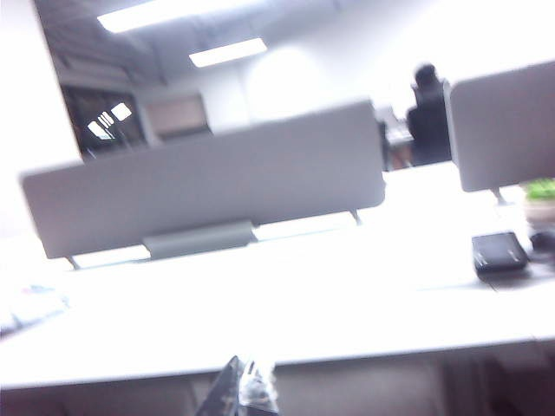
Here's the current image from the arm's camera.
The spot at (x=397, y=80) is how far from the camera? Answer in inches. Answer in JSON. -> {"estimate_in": 223.4}
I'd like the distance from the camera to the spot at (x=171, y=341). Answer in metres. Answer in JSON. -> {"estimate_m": 0.695}
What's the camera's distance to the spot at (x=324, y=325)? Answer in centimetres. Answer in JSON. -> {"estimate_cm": 64.1}
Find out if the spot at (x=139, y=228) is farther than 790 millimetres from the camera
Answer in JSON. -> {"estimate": true}
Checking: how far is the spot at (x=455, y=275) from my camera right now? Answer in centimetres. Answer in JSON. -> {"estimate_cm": 71.1}
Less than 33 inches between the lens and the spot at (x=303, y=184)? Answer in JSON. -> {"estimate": false}
